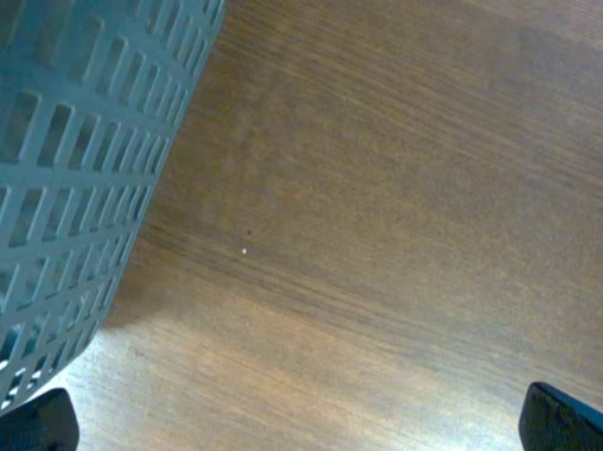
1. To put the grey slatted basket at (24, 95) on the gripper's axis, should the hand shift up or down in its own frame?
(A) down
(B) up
(B)
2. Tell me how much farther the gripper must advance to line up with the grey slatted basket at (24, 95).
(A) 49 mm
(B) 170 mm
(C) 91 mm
(C)
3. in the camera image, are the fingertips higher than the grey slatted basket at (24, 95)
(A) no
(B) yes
(A)
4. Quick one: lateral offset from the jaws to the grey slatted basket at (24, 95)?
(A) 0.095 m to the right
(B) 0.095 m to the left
(B)
